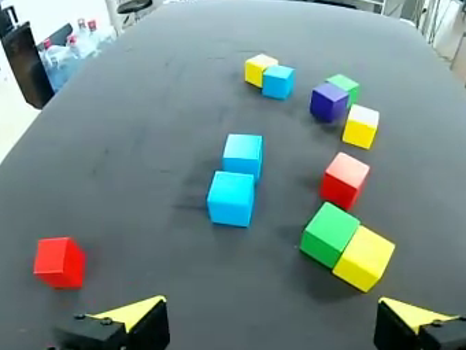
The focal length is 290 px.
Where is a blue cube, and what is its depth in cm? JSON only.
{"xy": [232, 191], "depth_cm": 21.1}
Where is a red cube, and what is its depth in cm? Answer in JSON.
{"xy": [58, 266], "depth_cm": 16.2}
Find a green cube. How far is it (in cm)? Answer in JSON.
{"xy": [329, 232], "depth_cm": 19.4}
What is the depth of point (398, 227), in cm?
23.3
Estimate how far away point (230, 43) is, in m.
0.44
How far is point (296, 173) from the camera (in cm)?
26.5
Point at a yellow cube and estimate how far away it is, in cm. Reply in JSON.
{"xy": [365, 258], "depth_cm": 18.3}
